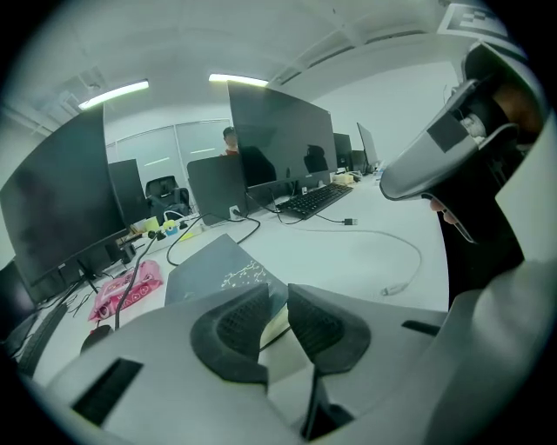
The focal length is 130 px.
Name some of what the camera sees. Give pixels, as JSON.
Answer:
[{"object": "notebook", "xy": [218, 270]}, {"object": "white cable", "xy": [395, 288]}]

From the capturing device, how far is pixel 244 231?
38.1 centimetres

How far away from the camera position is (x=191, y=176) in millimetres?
402

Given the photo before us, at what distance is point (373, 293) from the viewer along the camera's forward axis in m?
0.119

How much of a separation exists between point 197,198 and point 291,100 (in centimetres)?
54.8

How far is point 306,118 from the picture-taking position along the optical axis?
0.521 m

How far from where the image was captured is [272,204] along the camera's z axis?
58.2cm

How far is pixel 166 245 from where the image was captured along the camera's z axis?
1.244 feet

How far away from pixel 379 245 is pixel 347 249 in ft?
0.196

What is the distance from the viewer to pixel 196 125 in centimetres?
226.6

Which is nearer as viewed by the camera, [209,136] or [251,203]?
[251,203]

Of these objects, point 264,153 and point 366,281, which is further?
point 264,153

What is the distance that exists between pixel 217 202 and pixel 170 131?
9.981 ft

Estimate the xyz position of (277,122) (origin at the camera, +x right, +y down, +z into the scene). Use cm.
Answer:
(-0.1, -34.8, 42.0)

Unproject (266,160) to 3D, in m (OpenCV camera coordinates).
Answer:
(-0.036, -0.194, 0.419)

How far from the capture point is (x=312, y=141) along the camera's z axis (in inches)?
22.08

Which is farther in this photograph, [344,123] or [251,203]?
[344,123]

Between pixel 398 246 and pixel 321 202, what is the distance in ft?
0.970
